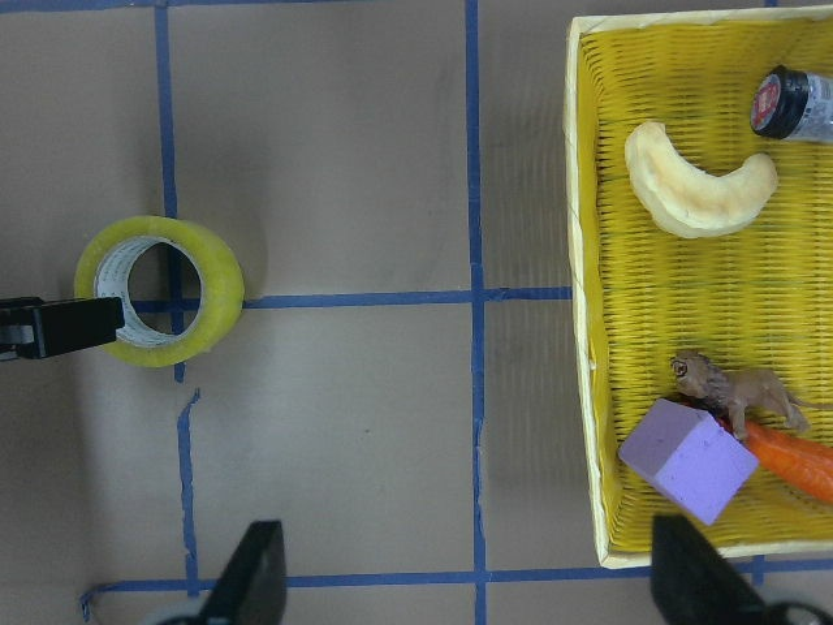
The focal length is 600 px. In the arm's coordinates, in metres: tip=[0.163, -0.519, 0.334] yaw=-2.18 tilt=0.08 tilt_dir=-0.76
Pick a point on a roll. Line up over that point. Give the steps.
Roll: at (111, 254)
Where the gripper would land: (433, 375)
Error right in the picture ~ -0.232 m
Error up in the picture ~ 0.099 m
Picture right, in the arm's axes = (cos(yaw), sin(yaw)) = (cos(-2.18), sin(-2.18)) = (-0.572, -0.820)
Picture up, in the arm's axes = (-sin(yaw), cos(yaw)) = (0.820, -0.572)
Move = error right * picture right + error up * picture up = -0.232 * (-0.572, -0.820) + 0.099 * (0.820, -0.572) = (0.214, 0.134) m
New position = tip + move = (0.163, -0.519) + (0.214, 0.134) = (0.377, -0.385) m
Length of the move = sqrt(0.214**2 + 0.134**2) = 0.252 m
Lined up before moving (within 0.02 m)? 0.252 >= 0.02, so no
